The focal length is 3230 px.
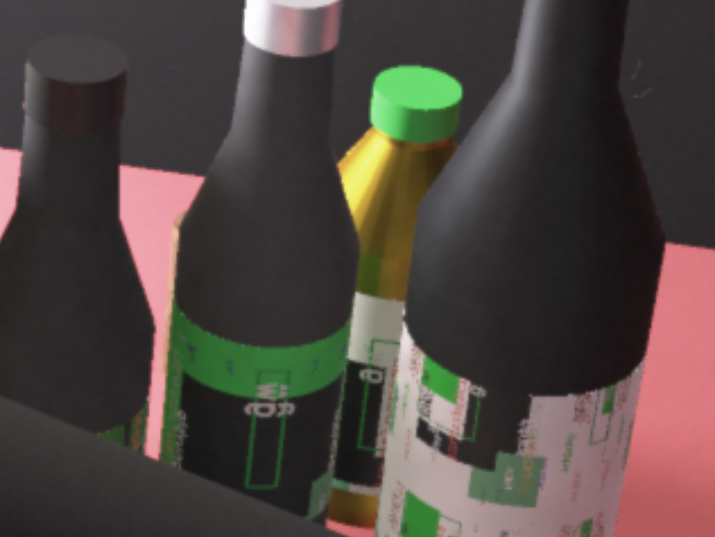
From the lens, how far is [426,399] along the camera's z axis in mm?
992

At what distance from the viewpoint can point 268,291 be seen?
40.67 inches

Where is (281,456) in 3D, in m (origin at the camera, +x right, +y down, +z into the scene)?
(-0.025, 0.062, 1.069)

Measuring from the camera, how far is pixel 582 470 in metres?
0.995

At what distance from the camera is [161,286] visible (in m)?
1.285

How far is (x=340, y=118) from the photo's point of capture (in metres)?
1.516

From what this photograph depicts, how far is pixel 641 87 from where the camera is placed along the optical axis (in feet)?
4.893

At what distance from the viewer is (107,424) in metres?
0.994

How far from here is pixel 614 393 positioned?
985mm

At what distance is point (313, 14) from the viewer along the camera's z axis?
99.9cm
